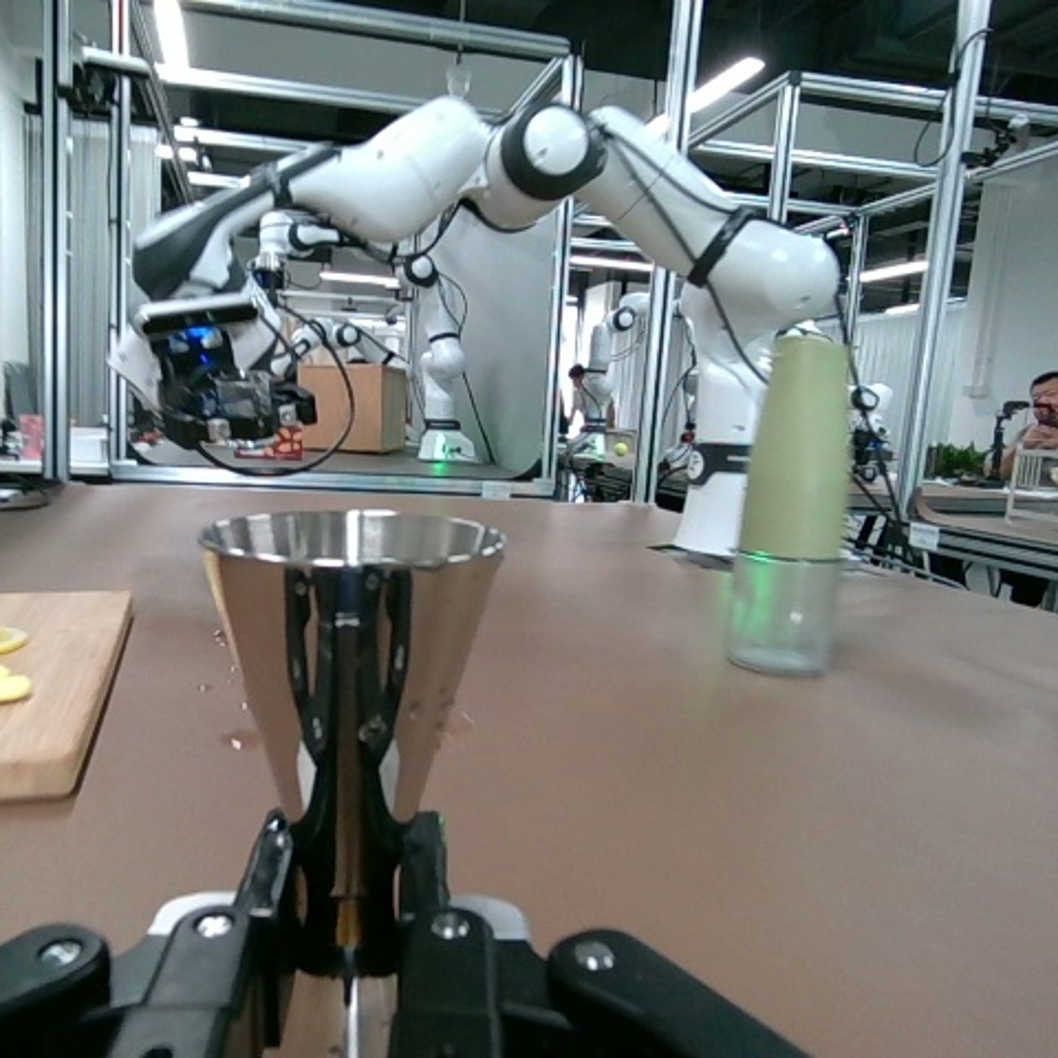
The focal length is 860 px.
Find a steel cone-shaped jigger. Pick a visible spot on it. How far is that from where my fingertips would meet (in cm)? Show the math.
Where the fingertips would meet: pixel (352, 861), depth ≈ 16.4 cm
Steel cone-shaped jigger: pixel (351, 607), depth ≈ 11.3 cm
Forward = object depth − fingertip depth = 11.3 − 16.4 = -5.1 cm
Right of the fingertips ≈ 0.3 cm
Down from the fingertips ≈ -5.3 cm
Distance = √(forward² + right² + down²) = √((-5.1)² + 0.3² + (-5.3)²) = 7.4 cm
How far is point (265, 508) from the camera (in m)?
1.466
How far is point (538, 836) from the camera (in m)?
0.350
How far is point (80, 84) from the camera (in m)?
1.509
